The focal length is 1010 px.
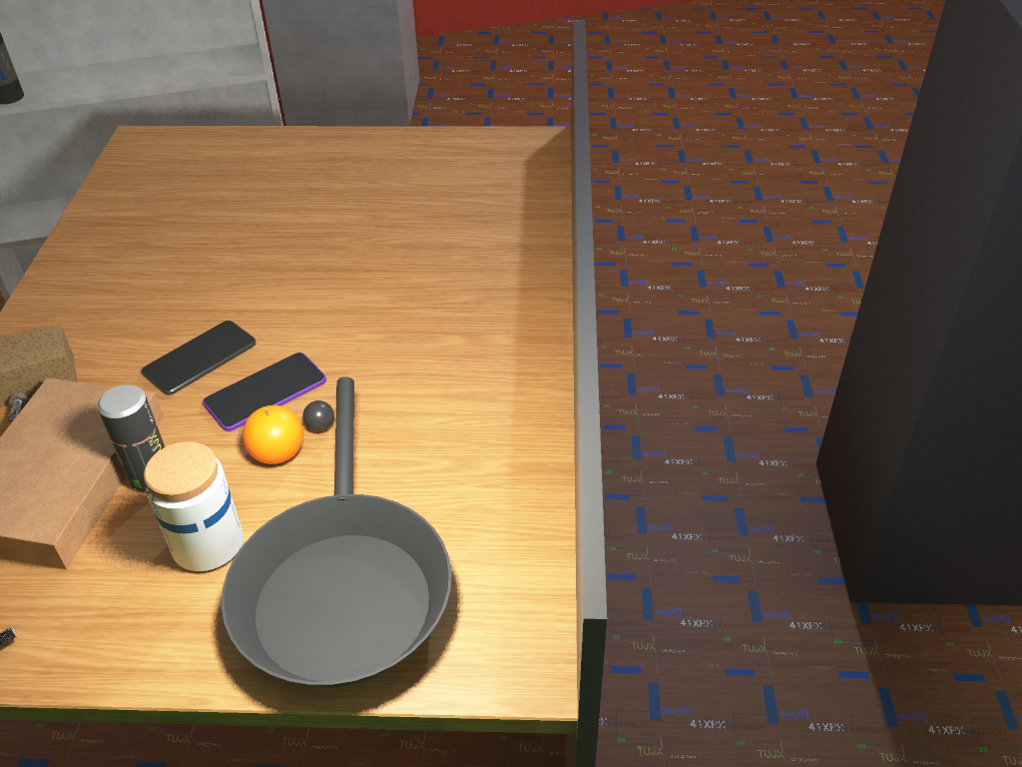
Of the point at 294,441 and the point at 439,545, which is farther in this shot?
the point at 294,441

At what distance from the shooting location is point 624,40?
3.629 meters

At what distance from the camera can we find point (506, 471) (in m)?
1.226

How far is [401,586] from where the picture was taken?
1102mm

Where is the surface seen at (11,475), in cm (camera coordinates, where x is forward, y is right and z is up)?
(117.7, -58.2, -10.8)

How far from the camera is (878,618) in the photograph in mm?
1863

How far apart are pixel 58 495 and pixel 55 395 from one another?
175mm

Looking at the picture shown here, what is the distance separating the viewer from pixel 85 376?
53.80 inches

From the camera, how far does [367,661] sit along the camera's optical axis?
3.400 feet

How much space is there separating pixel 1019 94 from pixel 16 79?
6.002ft

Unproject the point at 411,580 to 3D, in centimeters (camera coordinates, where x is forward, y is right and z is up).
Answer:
(110.8, -10.9, -21.6)

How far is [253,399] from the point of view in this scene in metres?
1.314

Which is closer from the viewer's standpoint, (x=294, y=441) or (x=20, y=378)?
(x=294, y=441)

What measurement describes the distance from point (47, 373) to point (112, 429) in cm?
24.9

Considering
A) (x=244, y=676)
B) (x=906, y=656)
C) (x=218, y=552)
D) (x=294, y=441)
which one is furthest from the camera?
(x=906, y=656)

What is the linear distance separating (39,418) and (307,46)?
208.2cm

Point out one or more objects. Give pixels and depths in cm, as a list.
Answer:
- phone (263, 390): 132.6 cm

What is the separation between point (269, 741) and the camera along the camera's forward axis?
1.712m
